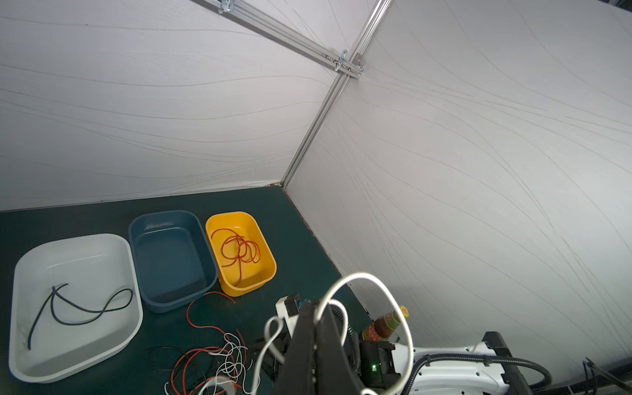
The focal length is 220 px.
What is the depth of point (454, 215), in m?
0.645
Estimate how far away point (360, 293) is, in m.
0.850
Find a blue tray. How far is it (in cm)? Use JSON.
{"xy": [174, 259], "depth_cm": 60.9}
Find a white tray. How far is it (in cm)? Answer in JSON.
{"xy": [91, 262], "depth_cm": 51.2}
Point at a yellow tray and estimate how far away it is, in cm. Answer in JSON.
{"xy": [257, 273], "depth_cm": 70.3}
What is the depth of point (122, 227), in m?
0.605
